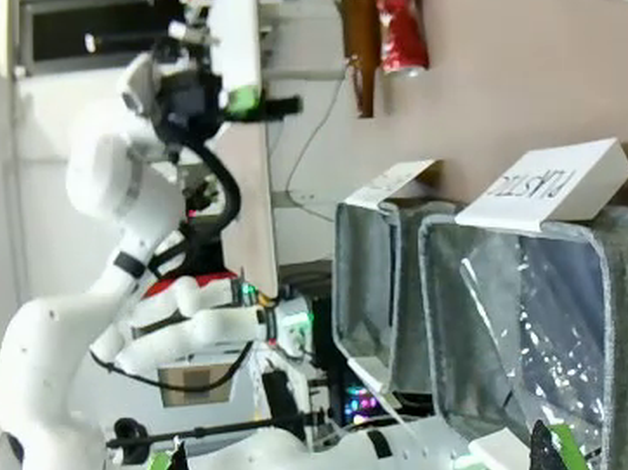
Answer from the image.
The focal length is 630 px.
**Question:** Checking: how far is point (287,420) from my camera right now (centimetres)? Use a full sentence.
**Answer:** The distance from the camera to point (287,420) is 198.1 cm.

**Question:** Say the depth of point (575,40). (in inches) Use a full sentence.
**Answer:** In camera coordinates, point (575,40) has a depth of 19.8 in.

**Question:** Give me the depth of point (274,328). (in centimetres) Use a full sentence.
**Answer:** The camera is separated from point (274,328) by 213.0 cm.

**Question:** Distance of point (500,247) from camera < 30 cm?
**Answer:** no

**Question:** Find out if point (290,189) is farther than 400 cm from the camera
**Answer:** no

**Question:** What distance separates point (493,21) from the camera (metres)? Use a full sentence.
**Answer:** From the viewpoint of this photo, point (493,21) is 0.623 m away.

